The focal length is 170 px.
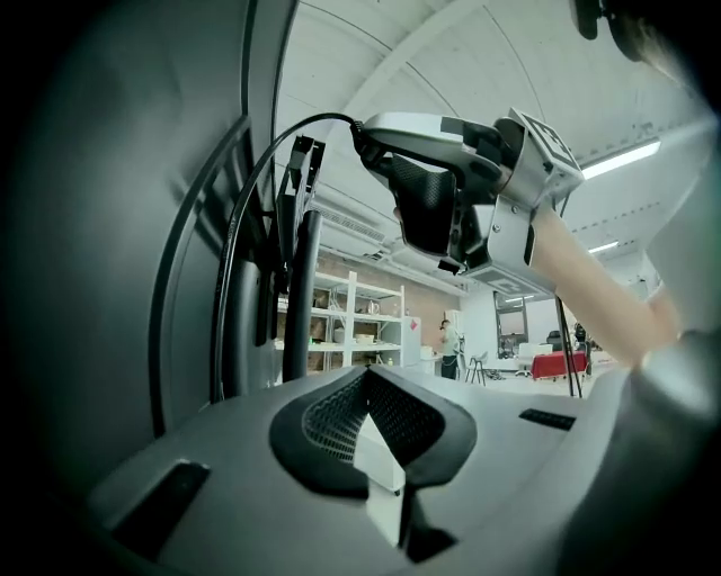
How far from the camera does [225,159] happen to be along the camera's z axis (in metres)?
0.127

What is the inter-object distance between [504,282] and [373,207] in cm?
253.6

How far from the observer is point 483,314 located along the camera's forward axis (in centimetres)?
516.7

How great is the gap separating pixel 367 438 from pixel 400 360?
161.8cm

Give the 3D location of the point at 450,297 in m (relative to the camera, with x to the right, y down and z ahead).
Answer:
(2.872, 0.436, 5.493)

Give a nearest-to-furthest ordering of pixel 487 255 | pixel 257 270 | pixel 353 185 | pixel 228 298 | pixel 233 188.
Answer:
1. pixel 487 255
2. pixel 233 188
3. pixel 228 298
4. pixel 257 270
5. pixel 353 185

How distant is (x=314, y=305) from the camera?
6.642 ft

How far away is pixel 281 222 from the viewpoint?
0.201 metres

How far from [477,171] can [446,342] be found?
3846 millimetres

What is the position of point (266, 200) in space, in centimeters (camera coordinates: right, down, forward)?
(-23.6, -20.1, 35.2)

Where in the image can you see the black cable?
[243, 203]

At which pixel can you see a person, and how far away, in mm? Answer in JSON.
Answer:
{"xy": [452, 343], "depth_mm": 3254}

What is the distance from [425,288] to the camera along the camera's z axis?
4.632 metres

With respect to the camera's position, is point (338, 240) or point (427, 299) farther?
point (427, 299)

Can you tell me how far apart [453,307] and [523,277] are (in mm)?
6189

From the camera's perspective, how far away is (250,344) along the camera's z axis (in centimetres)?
23.1

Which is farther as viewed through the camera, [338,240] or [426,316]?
[426,316]

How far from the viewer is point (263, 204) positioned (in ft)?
1.042

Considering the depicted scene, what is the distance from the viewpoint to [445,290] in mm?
5207
